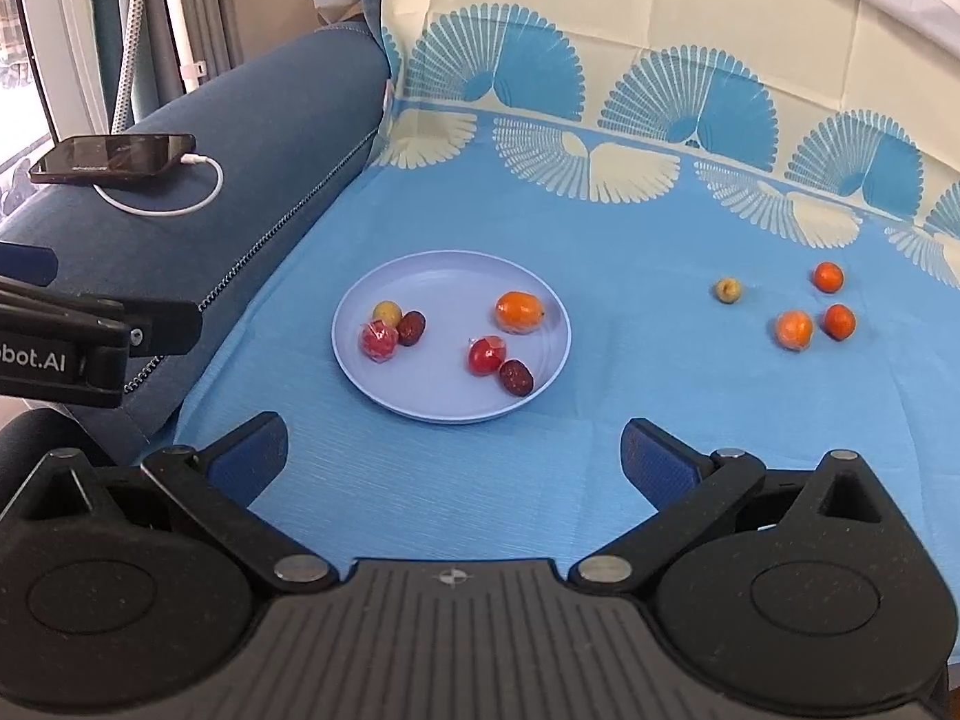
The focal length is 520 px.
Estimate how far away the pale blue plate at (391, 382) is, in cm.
43.3
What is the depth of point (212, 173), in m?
0.40
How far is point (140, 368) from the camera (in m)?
0.33
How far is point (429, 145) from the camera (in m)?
0.73
